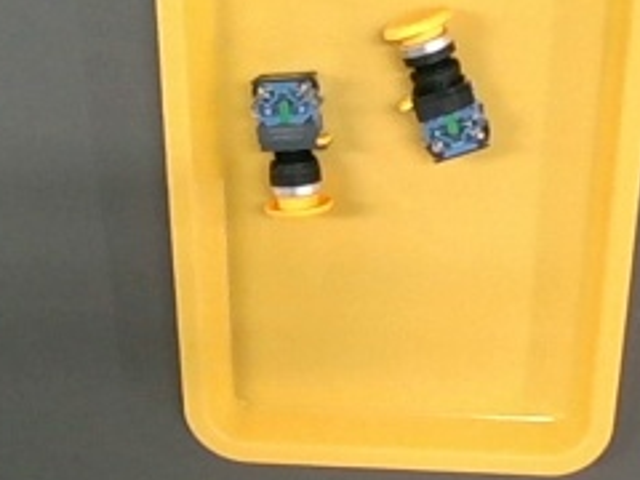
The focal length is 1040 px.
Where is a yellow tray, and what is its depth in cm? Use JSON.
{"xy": [406, 377], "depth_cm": 66.0}
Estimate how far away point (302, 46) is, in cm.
58.2
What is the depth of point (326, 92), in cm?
59.2
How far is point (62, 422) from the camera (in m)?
0.68
